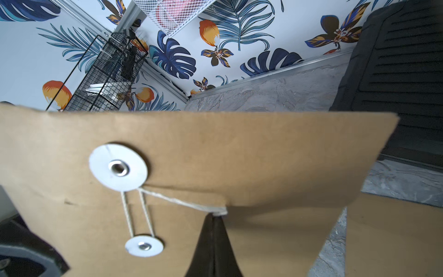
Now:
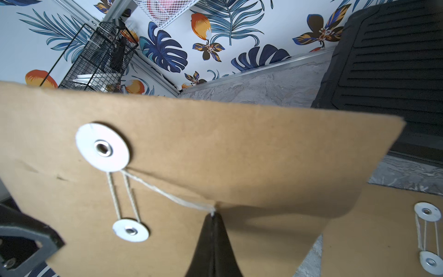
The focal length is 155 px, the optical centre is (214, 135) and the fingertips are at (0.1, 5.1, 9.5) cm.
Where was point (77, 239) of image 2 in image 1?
[84, 262]
